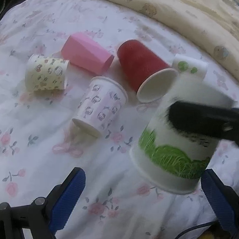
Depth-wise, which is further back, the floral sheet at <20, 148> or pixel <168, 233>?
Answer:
The floral sheet at <20, 148> is further.
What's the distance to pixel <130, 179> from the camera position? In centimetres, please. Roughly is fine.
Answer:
About 22 centimetres from the camera.
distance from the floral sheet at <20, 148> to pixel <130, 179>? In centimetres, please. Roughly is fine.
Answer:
Looks like 18 centimetres.
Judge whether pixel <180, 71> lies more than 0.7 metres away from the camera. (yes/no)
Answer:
No.
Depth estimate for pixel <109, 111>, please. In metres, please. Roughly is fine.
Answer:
The camera is 0.21 metres from pixel <109, 111>.
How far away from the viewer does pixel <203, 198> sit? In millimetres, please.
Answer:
Looks like 203 millimetres.
